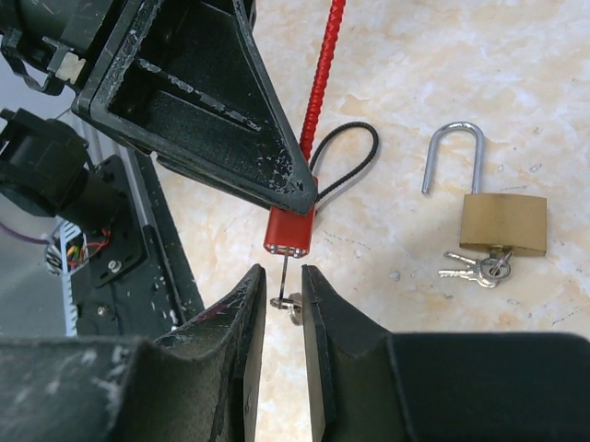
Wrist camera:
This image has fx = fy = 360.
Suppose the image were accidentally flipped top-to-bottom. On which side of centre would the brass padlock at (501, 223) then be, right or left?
right

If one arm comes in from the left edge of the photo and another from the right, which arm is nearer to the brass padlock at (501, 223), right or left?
right

